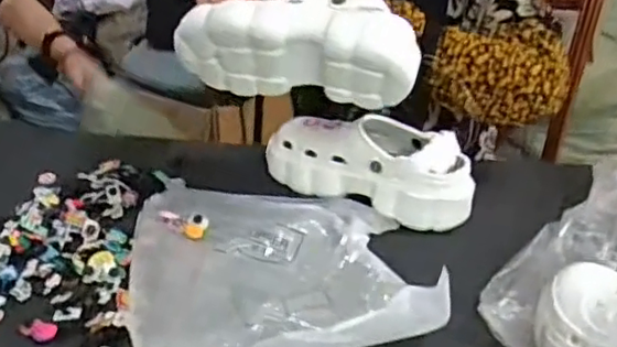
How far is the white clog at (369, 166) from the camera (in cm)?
85.6
